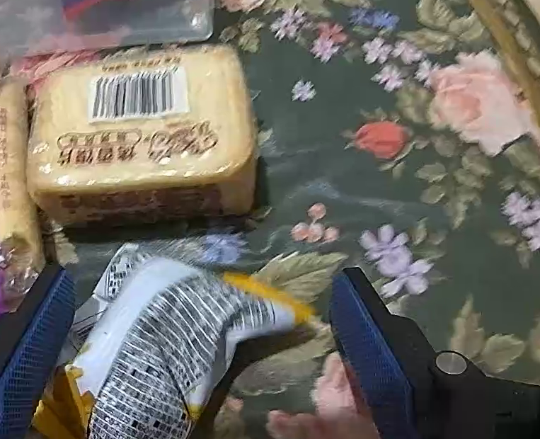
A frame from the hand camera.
<question>How far into the scene is pixel (362, 93), counting from the camera? Round it.</question>
<answer>About 7 inches</answer>
<question>I want to know how far pixel (296, 207) is from the camera. Round it.</question>
<answer>About 6 inches</answer>
<question>Range to pixel (178, 413)? Round it.</question>
<answer>About 4 inches</answer>
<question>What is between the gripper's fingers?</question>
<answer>A crinkled white and yellow packet covered in small print is between the fingers, next to the left one.</answer>
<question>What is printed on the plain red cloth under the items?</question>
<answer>The cloth isn't plain red; it is dark green with a pattern of flowers and leaves.</answer>
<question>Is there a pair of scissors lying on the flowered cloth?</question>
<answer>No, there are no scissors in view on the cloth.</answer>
